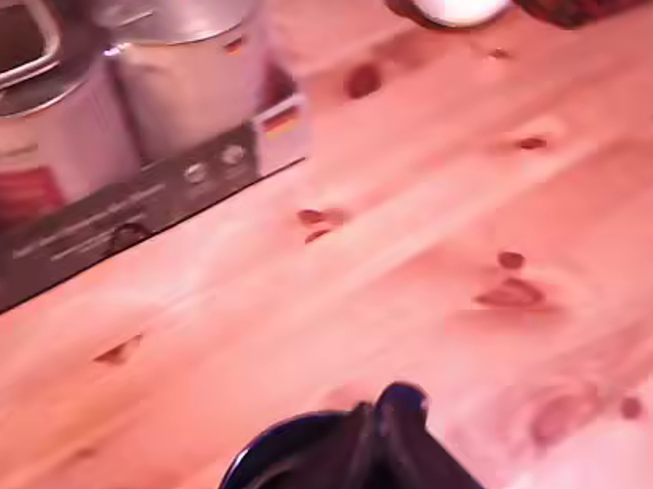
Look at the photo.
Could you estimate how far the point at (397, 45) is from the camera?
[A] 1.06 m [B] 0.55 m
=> [B]
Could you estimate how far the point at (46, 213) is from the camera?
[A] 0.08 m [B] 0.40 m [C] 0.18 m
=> [B]
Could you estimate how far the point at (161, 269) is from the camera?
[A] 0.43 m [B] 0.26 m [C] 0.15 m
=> [A]
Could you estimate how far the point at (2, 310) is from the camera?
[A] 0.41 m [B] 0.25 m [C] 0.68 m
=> [A]
